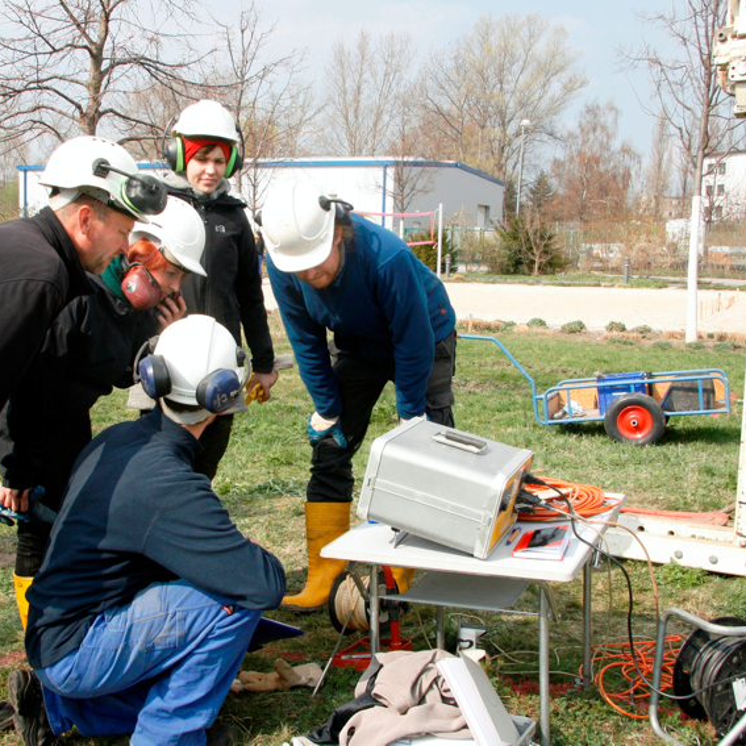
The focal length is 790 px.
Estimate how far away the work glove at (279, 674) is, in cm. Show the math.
Endpoints: (234, 680), (322, 674)
Actual span ≈ 35.3 cm
Apparent span = √((322 - 234)² + (680 - 674)²) = 88 px
Depth = focal length × actual span / apparent span = 790 × 35.3 / 88 = 316.9 cm
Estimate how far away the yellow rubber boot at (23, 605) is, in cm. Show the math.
Endpoints: (31, 576), (24, 630)
Actual span ≈ 22.7 cm
Apparent span = √((31 - 24)² + (630 - 576)²) = 54 px
Depth = focal length × actual span / apparent span = 790 × 22.7 / 54 = 332.1 cm
